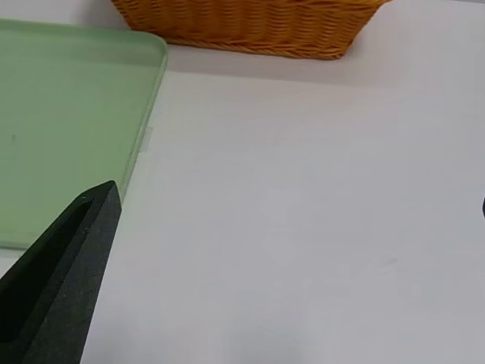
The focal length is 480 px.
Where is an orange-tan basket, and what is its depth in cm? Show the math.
Position in the image: (239, 17)
Edge pixels: (113, 3), (384, 3)
Apparent size = 384 - 113 = 271 px
Real size: about 24.7 cm
Distance = focal length * real size / apparent size = 480 * 24.7 / 271 = 43.7 cm
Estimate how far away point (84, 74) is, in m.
0.45
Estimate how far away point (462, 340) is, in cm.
30.3
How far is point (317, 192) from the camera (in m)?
0.38
